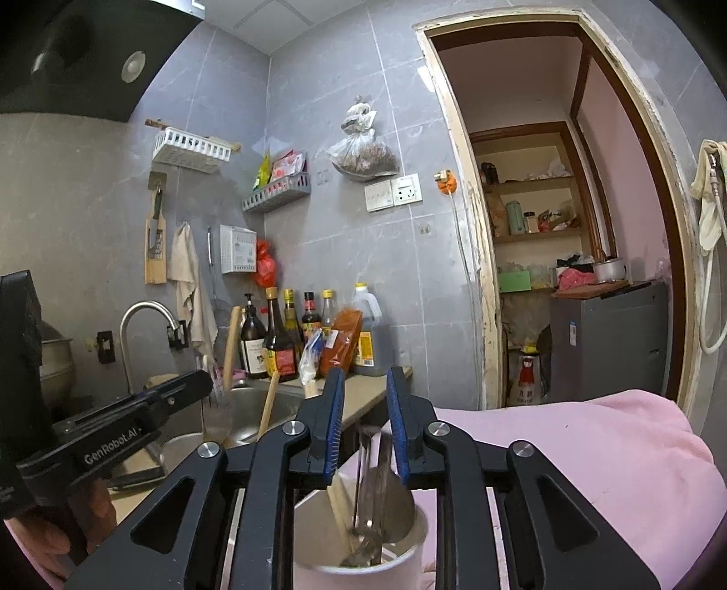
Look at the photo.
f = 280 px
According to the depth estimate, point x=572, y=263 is 146.4 cm from the camera.
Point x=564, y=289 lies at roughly 134.6 cm from the camera.
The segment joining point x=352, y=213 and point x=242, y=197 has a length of 44.5 cm.
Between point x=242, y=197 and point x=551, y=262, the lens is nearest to point x=242, y=197.
